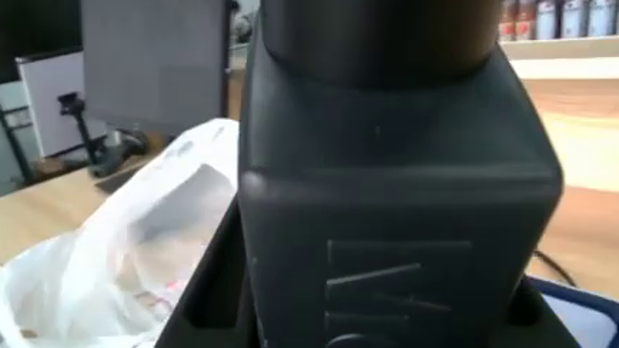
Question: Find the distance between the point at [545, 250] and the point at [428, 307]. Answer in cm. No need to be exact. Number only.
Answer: 44

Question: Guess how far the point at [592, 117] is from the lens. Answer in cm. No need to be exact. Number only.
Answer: 52

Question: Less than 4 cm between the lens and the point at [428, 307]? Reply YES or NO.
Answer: NO.

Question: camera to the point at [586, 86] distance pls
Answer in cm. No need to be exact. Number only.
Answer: 51

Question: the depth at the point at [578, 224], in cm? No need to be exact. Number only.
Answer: 48

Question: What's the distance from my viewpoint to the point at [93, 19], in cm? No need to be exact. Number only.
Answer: 87

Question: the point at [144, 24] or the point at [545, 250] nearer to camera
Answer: point at [545, 250]

